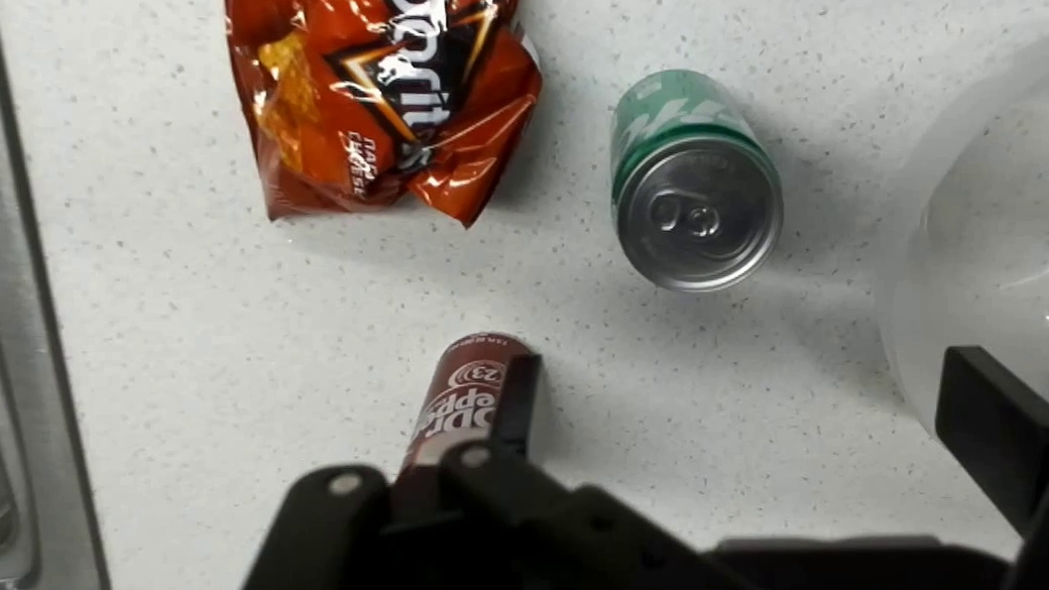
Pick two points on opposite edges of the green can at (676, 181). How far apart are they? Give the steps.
Real span ≈ 5.2 cm
Endpoints: (610, 188), (778, 172)
Span in pixels = √((778 - 610)² + (188 - 172)²) = 169 px
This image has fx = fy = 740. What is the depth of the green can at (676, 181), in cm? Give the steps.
Depth = focal length × real span / span in pixels = 740 × 5.2 / 169 = 22.8 cm
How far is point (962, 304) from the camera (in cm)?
35.7
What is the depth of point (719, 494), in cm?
42.0
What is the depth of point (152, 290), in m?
0.366
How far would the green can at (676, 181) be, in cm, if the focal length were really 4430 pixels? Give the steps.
Depth = focal length × real span / span in pixels = 4430 × 5.2 / 169 = 136.3 cm
